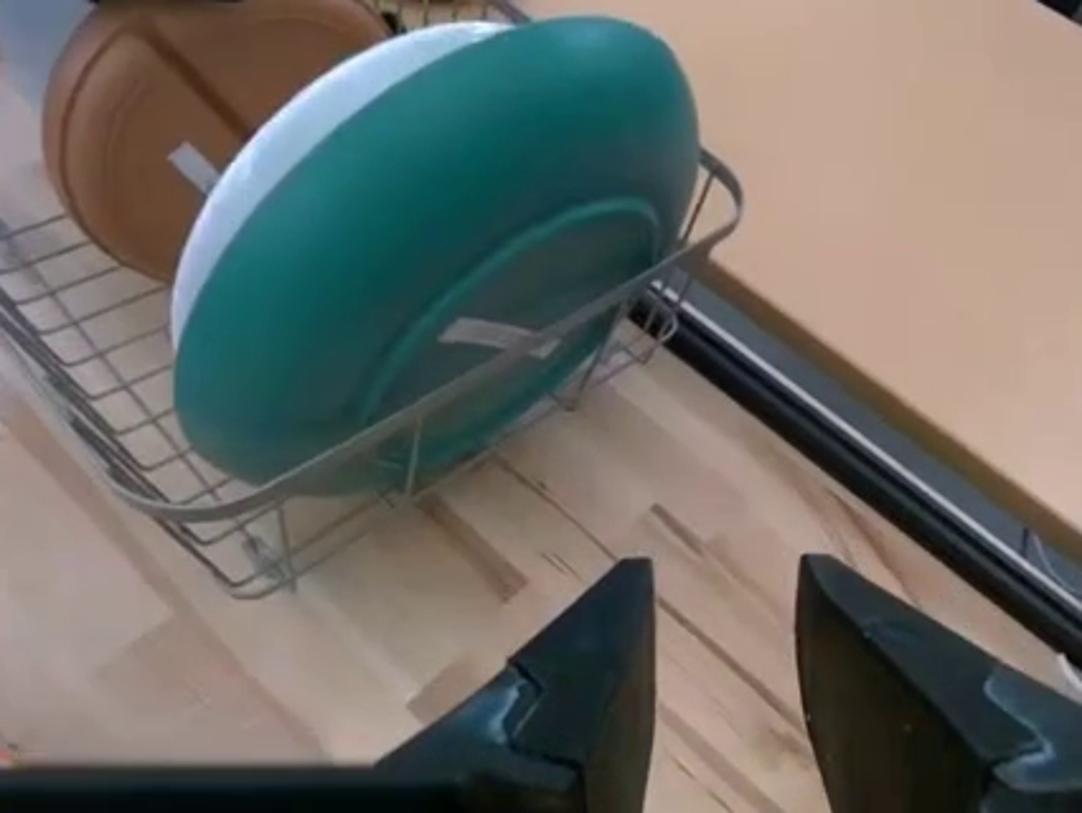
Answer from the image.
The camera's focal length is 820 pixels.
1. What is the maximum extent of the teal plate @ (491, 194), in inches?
7.8 in
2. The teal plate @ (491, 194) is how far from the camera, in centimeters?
25.6 cm
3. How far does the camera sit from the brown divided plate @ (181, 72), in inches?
14.1 in
